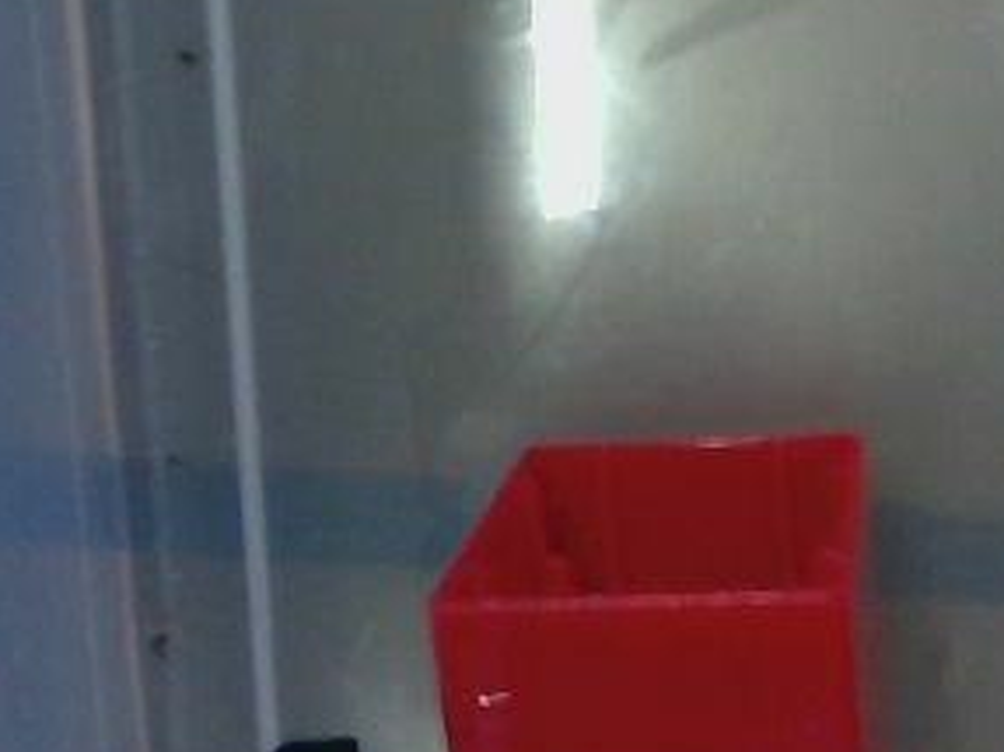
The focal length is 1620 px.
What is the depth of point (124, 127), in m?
0.149
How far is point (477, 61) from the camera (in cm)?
14.5
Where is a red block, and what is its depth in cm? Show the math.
Pixel: (662, 729)
Opposite edges: (448, 738), (864, 726)
Size in the image = sqrt((864 - 448)^2 + (738 - 726)^2) = 416 px
Real size: about 3.0 cm
Depth = focal length * real size / size in the image = 1620 * 3.0 / 416 = 11.7 cm
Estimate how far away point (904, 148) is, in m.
0.143
